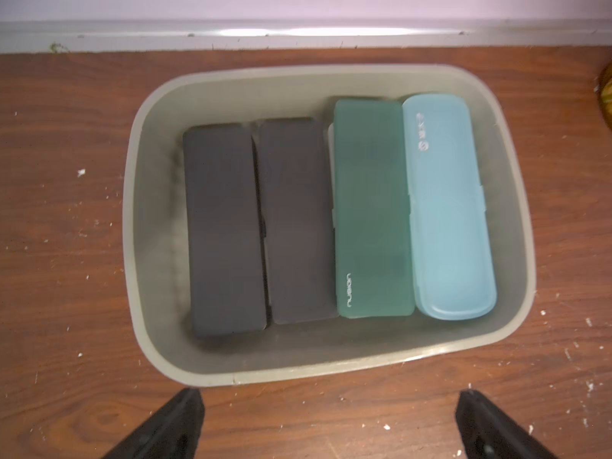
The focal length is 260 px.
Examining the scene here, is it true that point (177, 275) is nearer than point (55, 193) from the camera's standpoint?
Yes

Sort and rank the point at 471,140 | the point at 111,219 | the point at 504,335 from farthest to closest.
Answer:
the point at 111,219 → the point at 471,140 → the point at 504,335

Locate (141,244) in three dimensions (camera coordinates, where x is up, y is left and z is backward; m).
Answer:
(-0.013, 0.139, -0.233)

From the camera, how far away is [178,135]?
275 mm

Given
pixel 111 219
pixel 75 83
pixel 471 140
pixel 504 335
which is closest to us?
pixel 504 335

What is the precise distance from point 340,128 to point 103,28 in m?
0.325

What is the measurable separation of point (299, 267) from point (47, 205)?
28.0 cm

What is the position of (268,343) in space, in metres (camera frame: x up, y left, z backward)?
(-0.109, 0.037, -0.263)

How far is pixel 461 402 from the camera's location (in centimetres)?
8.2

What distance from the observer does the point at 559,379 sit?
0.258m

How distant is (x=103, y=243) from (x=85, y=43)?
0.774ft

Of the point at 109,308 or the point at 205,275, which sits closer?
the point at 205,275

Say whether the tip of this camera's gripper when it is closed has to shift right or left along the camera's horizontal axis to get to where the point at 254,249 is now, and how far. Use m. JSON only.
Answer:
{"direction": "left", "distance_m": 0.057}

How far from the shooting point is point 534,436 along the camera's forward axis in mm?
248

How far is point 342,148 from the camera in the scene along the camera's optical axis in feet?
0.832

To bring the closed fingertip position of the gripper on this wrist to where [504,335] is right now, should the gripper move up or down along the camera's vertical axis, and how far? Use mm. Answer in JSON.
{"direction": "down", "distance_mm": 34}

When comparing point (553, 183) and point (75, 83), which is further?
point (75, 83)

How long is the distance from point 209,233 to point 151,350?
0.336ft

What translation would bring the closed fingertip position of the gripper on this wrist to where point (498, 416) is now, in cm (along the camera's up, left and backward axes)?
(0.4, -4.8, 2.4)

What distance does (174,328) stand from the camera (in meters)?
0.240

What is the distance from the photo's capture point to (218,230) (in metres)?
0.259

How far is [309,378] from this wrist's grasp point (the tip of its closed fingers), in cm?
19.3

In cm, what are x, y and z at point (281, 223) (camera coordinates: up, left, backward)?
(0.5, 2.3, -26.2)

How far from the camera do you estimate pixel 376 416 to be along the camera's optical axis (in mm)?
254

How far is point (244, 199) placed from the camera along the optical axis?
0.265 m

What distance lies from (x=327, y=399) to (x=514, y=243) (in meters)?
0.241

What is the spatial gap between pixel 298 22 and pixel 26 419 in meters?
0.503
